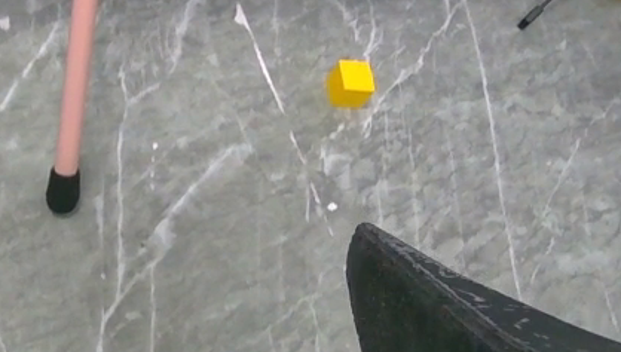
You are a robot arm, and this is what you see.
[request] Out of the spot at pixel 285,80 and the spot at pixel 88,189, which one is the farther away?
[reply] spot at pixel 285,80
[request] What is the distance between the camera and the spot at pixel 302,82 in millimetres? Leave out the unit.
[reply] 490
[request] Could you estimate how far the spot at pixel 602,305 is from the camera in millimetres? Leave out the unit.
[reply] 512
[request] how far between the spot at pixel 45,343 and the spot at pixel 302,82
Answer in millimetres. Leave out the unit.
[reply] 263
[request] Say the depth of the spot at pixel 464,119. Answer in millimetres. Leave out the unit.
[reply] 538
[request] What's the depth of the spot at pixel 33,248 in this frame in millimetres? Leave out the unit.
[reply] 355
